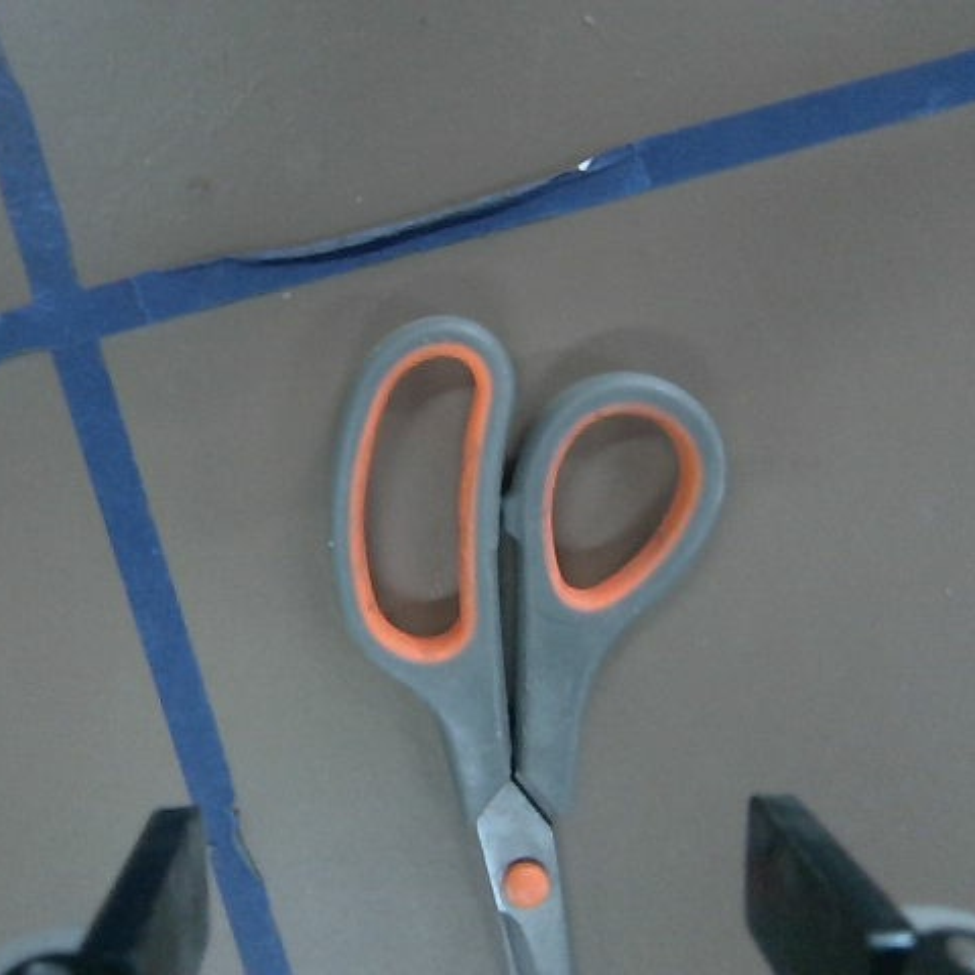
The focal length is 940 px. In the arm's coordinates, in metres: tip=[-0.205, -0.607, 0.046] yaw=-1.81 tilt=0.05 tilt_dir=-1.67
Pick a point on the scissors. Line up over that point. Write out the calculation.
Scissors: pixel (510, 736)
Where the gripper would land: (451, 752)
Error right in the picture ≈ 0.013 m
Error up in the picture ≈ 0.002 m
Picture right, in the arm's axes = (cos(yaw), sin(yaw)) = (cos(-1.81), sin(-1.81)) = (-0.237, -0.972)
Picture up, in the arm's axes = (-sin(yaw), cos(yaw)) = (0.972, -0.237)
Move = error right × picture right + error up × picture up = 0.013 × (-0.237, -0.972) + 0.002 × (0.972, -0.237) = (-0.001, -0.013) m
New position = tip + move = (-0.205, -0.607) + (-0.001, -0.013) = (-0.206, -0.620) m
Distance to move = √((-0.001)² + (-0.013)²) = 0.013 m
Already lined up (within 0.02 m)? 0.013 < 0.02, so yes
